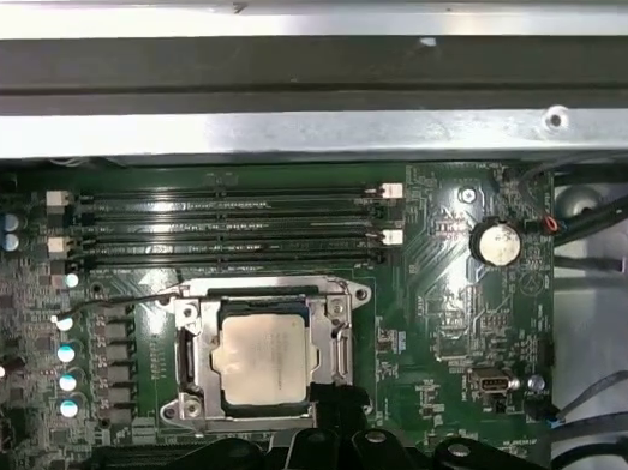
narrower than 10cm, the cpu at (264,362)? Return JSON. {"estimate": true}
How distant is the socket at (340,351) from the cpu at (264,362), in centimeters? Return JSON. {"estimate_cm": 3.7}
Depth reading at the cpu at (264,362), in centimeters? Return JSON. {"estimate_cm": 22.6}
